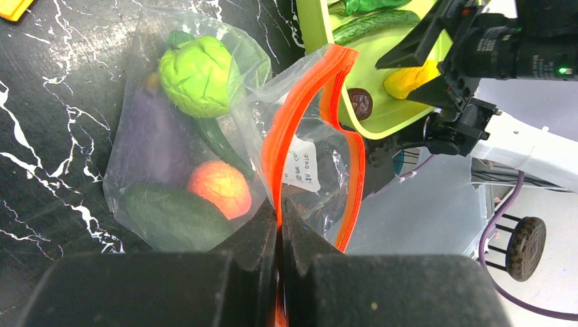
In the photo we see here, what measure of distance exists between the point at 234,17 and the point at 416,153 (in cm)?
44.7

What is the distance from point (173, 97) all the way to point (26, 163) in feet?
0.491

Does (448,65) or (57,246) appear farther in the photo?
(448,65)

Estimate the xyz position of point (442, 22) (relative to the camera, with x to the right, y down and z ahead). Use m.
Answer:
(0.187, -0.171, 0.344)

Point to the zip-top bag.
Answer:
[255, 116]

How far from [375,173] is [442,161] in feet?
0.769

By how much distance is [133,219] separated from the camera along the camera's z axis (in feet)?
1.030

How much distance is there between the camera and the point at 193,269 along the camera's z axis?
3.2cm

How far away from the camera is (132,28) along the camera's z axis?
297 mm

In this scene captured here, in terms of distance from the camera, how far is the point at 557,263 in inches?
78.21

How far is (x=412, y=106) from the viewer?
49.1 centimetres

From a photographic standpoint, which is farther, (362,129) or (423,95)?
(423,95)

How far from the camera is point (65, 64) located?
271 mm

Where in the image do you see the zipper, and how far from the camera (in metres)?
(296, 102), 0.118 metres

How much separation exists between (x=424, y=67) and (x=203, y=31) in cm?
36.8

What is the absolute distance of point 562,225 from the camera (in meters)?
2.031

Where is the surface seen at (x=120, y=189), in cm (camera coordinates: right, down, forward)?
(-17.4, 2.5, 31.2)

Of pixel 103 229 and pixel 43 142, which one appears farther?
pixel 103 229

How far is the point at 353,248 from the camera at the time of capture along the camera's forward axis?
54.8 centimetres
